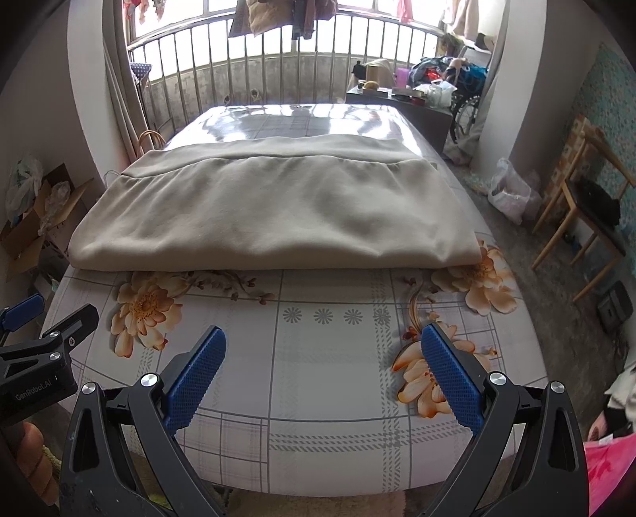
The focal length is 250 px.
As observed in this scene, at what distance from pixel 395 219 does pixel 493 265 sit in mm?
135

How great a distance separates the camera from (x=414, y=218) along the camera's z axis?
248 millimetres

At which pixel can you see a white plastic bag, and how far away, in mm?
[513, 191], 1002 mm

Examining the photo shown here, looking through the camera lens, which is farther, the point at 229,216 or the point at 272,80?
the point at 272,80

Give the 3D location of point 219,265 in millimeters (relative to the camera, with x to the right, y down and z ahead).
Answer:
(-96, 1, 209)

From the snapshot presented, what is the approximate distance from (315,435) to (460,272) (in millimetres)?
209

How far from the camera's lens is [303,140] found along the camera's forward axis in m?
0.327

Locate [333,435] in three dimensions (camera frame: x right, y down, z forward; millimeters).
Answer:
(6, 120, 141)

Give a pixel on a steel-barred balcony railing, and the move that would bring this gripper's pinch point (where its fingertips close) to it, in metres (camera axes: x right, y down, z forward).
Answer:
(278,67), offset (-0.398, -1.703, 1.426)

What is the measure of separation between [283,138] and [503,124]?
1.404 meters

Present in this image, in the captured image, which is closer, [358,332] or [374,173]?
[358,332]

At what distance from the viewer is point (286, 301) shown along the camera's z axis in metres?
0.209

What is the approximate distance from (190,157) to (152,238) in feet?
0.484

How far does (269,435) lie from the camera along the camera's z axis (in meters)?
0.138

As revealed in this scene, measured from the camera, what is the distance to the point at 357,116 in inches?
20.21

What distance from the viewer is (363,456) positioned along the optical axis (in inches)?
5.15

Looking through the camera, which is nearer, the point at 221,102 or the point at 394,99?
the point at 394,99

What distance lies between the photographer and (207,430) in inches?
5.27

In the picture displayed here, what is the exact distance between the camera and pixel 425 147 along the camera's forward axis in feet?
1.355

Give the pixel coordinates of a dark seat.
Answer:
(589, 214)
